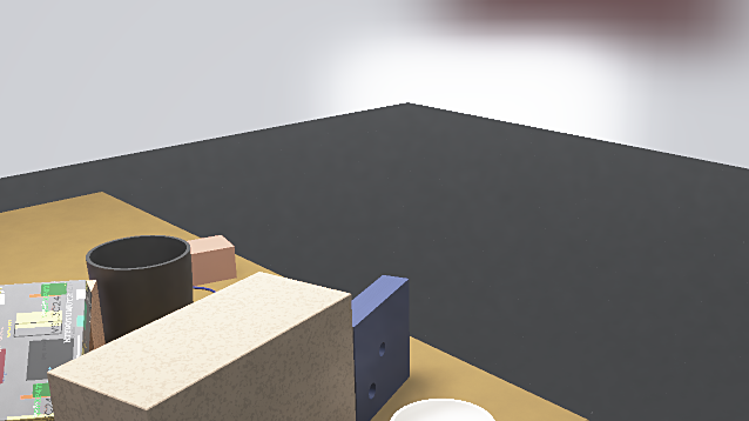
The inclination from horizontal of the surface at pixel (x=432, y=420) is 52°.
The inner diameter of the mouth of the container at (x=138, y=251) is 120 millimetres.
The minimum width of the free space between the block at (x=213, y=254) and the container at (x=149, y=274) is 94 millimetres.
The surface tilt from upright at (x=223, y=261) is 0°.
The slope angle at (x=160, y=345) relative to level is 0°.
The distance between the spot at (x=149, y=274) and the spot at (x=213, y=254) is 243 millimetres.
